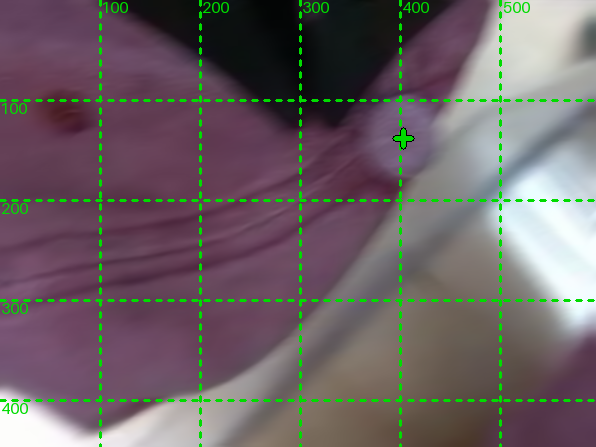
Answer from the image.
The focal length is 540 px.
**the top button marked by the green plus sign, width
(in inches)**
0.6 in.

